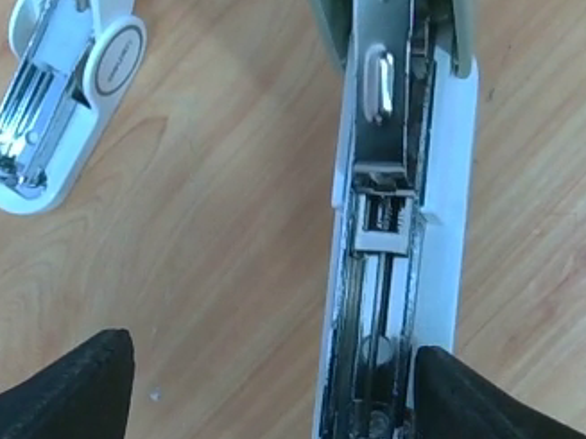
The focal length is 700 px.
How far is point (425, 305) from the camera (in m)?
0.14
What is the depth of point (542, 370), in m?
0.19
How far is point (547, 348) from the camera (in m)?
0.19
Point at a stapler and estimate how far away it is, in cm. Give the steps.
Location: (76, 34)
Endpoints: (12, 19), (143, 24)
Span in pixels = √((143 - 12)² + (24 - 19)²) = 131 px
Real span ≈ 3.4 cm
Distance from the camera = focal length · real span / span in pixels = 700 · 3.4 / 131 = 18.2 cm
